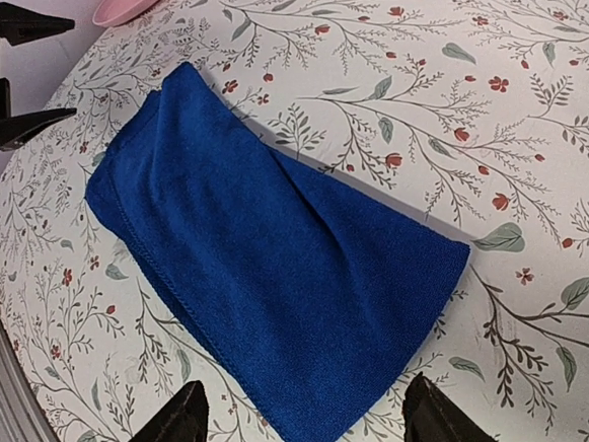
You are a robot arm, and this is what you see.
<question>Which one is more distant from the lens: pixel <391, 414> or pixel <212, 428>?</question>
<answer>pixel <212, 428></answer>
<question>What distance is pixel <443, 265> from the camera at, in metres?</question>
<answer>0.180 meters</answer>
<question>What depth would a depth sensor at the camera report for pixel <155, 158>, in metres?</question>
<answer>0.282 meters</answer>
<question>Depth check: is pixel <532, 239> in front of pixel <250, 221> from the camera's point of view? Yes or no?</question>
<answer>yes</answer>
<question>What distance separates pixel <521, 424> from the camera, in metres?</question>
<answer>0.143 meters</answer>
